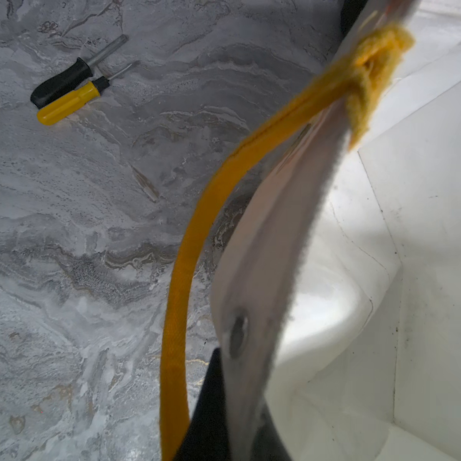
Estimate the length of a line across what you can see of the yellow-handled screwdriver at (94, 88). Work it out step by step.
Actual size: about 12.2 cm
Edges: (39, 120), (129, 69)
Apparent size = sqrt((129 - 39)^2 + (120 - 69)^2) = 103 px
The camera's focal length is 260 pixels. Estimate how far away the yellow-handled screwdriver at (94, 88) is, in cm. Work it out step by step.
Depth = focal length * actual size / apparent size = 260 * 12.2 / 103 = 30.8 cm
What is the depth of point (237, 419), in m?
0.062
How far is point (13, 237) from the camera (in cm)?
27.8
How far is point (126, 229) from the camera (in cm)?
29.6
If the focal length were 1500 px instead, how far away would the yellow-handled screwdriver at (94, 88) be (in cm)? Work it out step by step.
Depth = focal length * actual size / apparent size = 1500 * 12.2 / 103 = 177.7 cm
